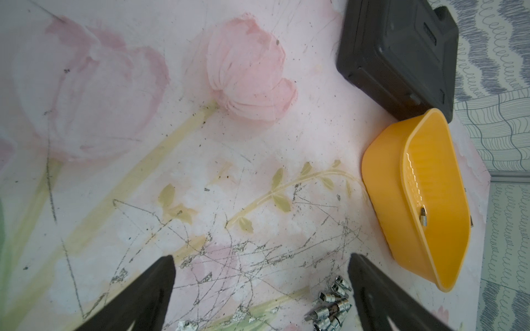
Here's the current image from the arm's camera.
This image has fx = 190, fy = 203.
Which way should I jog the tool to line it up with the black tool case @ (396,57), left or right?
right

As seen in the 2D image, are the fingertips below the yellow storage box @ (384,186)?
yes

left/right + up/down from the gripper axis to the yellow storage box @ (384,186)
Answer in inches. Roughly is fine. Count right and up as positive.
[+7, -2]

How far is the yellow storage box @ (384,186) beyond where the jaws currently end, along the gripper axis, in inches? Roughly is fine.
6

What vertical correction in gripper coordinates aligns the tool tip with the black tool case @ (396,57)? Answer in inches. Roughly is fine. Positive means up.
+4

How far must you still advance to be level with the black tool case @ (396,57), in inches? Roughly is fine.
8

